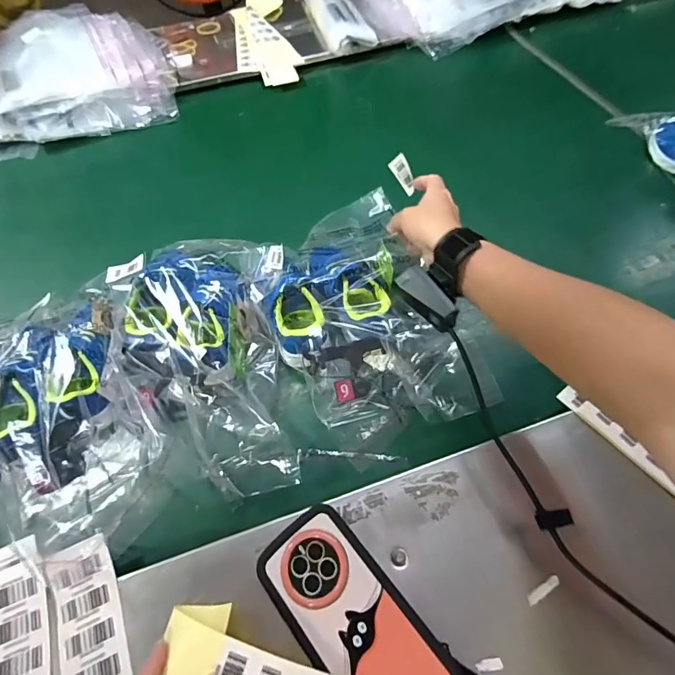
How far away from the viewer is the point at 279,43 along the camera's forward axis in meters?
0.806

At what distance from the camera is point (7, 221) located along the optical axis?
60.7 centimetres

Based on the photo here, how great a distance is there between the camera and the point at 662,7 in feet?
3.594

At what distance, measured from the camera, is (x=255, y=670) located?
0.305 metres

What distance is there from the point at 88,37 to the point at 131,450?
748mm

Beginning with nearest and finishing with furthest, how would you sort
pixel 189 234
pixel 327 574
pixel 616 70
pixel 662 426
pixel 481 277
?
pixel 662 426 < pixel 327 574 < pixel 481 277 < pixel 189 234 < pixel 616 70

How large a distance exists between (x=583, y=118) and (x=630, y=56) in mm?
709

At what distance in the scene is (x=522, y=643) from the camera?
1.676ft

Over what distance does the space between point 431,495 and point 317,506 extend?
0.345 ft

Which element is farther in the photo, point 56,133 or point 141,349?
point 56,133

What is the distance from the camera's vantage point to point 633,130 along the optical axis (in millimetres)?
701

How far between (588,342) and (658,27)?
1.328 meters

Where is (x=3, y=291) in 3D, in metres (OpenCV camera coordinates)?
(-0.477, -0.065, 0.575)

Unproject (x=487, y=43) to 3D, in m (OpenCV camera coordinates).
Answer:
(0.310, -0.616, 0.873)

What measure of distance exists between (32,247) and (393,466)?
1.968 feet

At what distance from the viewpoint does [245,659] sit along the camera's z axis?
307 mm

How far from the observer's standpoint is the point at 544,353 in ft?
1.188

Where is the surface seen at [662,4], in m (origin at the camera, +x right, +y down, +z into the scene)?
(0.830, -0.858, 1.093)

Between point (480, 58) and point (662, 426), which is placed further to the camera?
point (480, 58)

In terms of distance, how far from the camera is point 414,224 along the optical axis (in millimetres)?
448

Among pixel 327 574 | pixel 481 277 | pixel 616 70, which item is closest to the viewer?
pixel 327 574

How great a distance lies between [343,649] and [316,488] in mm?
130

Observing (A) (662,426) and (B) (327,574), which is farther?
(B) (327,574)
